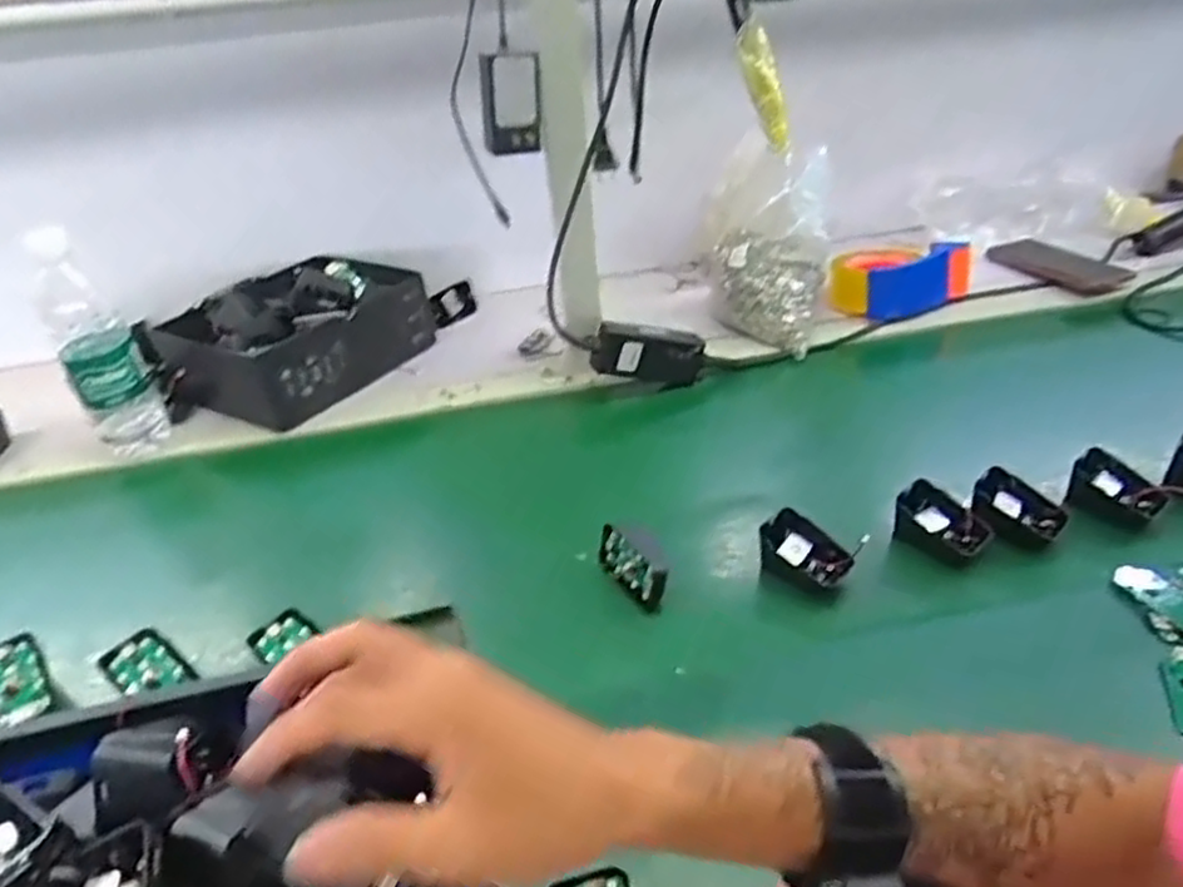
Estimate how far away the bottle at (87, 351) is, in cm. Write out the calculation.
Edge pixels: (38, 228), (150, 449)
Actual span ≈ 24.3 cm
Span in pixels = √((150 − 38)² + (449 − 228)²) = 248 px
Focal length ≈ 840 px
Distance = focal length × actual span ÷ span in pixels = 840 × 24.3 ÷ 248 = 82.3 cm
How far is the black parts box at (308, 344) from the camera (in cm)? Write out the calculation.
Edge pixels: (171, 400), (424, 281)
Actual span ≈ 31.7 cm
Span in pixels = √((424 − 171)² + (400 − 281)²) = 280 px
Distance = focal length × actual span ÷ span in pixels = 840 × 31.7 ÷ 280 = 95.1 cm
